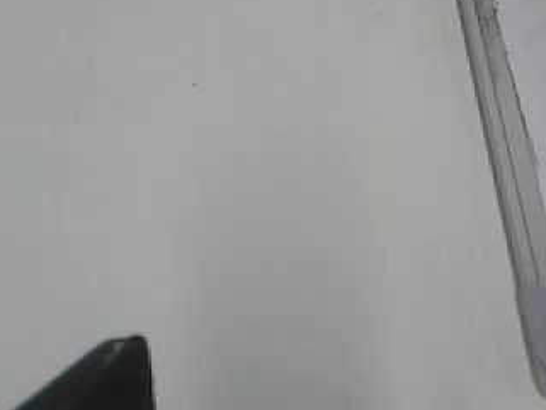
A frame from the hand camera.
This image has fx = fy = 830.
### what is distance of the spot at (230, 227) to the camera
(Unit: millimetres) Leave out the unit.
376

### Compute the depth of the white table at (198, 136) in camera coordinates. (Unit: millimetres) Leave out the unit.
412

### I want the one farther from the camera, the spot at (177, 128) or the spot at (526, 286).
spot at (177, 128)

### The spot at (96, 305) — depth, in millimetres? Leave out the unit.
364

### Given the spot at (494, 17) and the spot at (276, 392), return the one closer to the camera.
spot at (276, 392)

